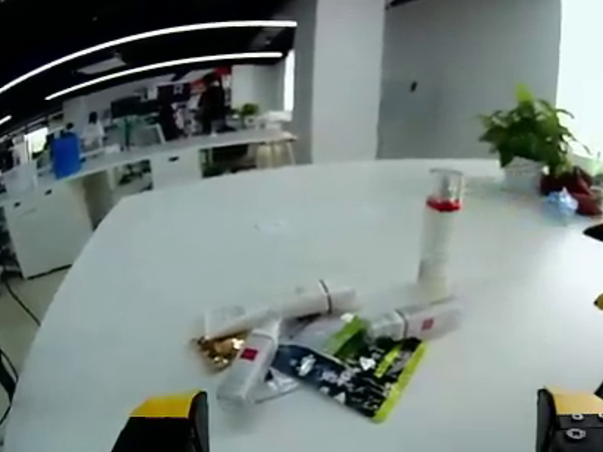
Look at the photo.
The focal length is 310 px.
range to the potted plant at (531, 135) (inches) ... 28.6
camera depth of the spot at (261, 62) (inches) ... 211.9
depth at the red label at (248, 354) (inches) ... 10.4
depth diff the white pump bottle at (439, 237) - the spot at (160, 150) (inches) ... -79.1
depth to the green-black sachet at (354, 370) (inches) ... 10.7
